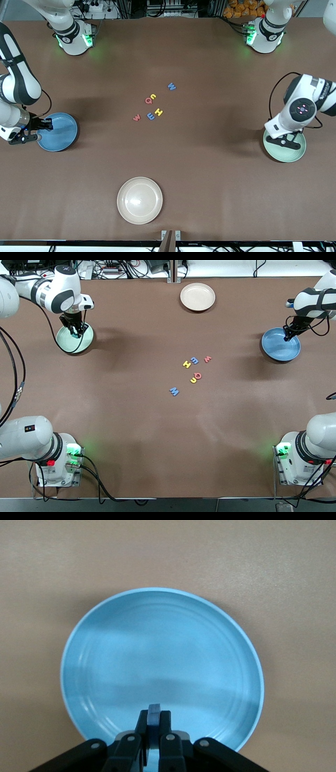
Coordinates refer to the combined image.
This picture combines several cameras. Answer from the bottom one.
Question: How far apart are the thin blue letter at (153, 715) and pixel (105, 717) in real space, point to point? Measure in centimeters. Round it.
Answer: Approx. 11 centimeters.

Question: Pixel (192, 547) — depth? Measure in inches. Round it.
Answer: Approx. 7 inches.

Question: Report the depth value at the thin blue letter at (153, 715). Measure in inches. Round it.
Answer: Approx. 6 inches.

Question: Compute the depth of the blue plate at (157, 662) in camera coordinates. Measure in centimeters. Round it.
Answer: Approx. 21 centimeters.

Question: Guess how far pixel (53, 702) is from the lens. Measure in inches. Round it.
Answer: Approx. 9 inches.

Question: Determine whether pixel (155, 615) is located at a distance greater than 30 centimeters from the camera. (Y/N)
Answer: N.

